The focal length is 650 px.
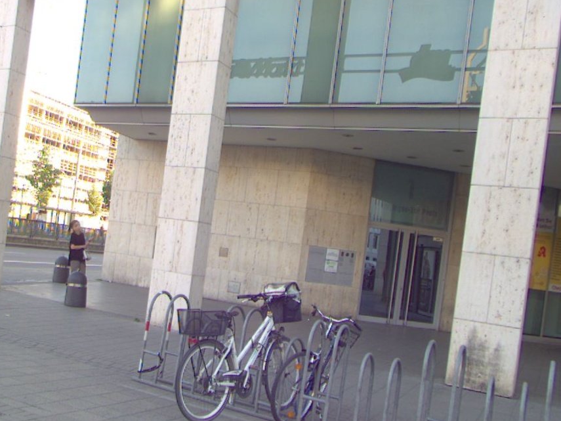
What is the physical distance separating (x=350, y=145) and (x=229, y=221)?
3.91m

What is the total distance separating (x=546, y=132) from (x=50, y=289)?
10.8 metres

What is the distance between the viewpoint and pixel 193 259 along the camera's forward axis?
11.2 metres

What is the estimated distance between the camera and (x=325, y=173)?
17.4 m

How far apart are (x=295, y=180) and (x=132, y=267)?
537cm

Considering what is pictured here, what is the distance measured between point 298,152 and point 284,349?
1146cm

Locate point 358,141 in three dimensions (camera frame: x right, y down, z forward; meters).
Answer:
(1.71, -1.50, 15.48)

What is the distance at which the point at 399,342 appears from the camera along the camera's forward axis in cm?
1413

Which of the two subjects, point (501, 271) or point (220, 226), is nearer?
point (501, 271)

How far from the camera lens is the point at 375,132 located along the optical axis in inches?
568

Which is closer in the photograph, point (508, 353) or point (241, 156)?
point (508, 353)

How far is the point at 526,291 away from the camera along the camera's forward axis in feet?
30.7

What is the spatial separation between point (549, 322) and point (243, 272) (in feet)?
36.0

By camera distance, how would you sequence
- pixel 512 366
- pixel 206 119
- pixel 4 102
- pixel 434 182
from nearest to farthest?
pixel 512 366, pixel 206 119, pixel 4 102, pixel 434 182

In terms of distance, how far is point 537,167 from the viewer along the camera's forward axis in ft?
31.0

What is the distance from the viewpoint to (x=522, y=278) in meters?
9.38

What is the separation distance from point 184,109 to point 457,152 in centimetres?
692

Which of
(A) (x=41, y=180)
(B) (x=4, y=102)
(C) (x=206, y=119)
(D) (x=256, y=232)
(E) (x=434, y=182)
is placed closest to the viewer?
(C) (x=206, y=119)

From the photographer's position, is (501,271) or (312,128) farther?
(312,128)

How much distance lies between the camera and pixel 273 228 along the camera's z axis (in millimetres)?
17399

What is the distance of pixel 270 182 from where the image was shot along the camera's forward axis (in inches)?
692

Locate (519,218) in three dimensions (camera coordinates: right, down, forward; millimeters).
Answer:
(3155, 122, 9479)

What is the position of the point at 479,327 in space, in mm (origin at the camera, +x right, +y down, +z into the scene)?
(2697, 1567, 9505)
